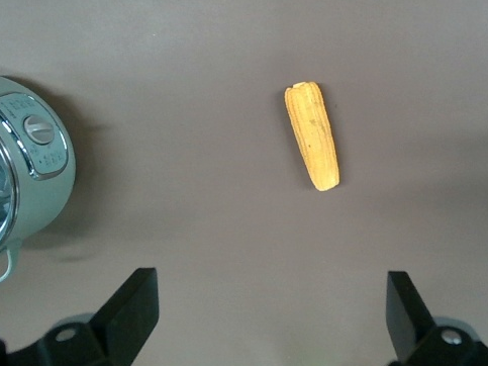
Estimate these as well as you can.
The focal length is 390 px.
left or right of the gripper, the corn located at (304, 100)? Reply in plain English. Relative to the end effector, the corn located at (304, 100) falls on the right.
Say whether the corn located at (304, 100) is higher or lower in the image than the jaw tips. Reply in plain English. The corn located at (304, 100) is higher in the image.
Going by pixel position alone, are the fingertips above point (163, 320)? Yes.
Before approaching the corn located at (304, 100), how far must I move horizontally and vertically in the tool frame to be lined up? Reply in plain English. Aligning the claw with the corn located at (304, 100) in the tool frame takes 1.8 cm right and 6.7 cm up.
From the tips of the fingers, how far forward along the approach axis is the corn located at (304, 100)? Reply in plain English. In the gripper's forward direction, the gap from the tips to the corn located at (304, 100) measures 37.0 cm.
